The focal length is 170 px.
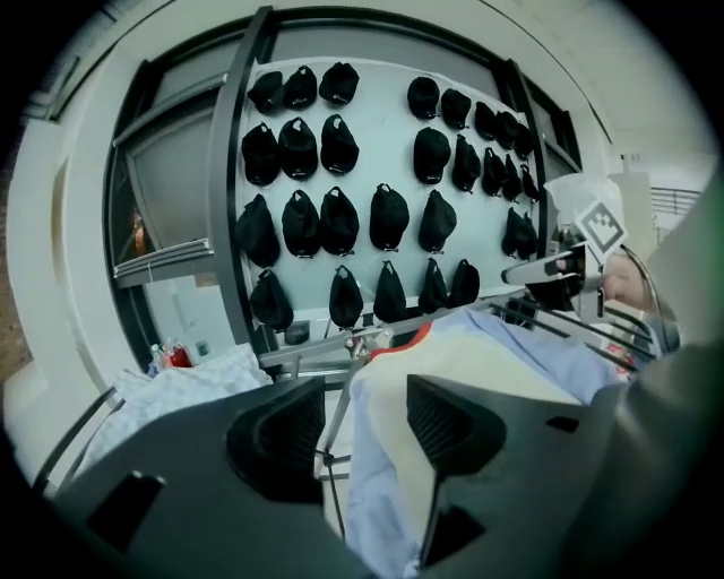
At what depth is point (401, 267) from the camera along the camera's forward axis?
73.5 centimetres

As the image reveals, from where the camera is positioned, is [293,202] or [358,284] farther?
[358,284]

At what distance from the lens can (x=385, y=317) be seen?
2.401ft

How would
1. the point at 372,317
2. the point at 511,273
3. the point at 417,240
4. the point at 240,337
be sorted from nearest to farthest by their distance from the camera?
the point at 511,273 < the point at 240,337 < the point at 417,240 < the point at 372,317

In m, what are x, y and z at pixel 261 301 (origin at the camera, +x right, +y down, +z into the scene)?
(-0.387, 0.044, 0.595)

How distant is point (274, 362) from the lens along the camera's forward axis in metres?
0.269

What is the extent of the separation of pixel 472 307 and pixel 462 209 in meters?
0.566

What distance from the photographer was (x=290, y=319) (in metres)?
0.684

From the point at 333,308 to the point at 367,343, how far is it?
1.307ft

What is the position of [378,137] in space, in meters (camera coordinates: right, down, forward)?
(0.063, -0.638, 0.568)

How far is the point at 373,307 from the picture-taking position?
0.743m

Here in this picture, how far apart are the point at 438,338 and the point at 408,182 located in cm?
65.7

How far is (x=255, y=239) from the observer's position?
51.2cm

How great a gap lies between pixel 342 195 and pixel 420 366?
0.607 meters

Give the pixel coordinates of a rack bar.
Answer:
[334,412]

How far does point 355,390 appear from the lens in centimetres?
21.5

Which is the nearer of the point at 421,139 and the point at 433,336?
the point at 433,336

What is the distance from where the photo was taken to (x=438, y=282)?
28.65 inches

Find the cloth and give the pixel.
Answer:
(485, 373)
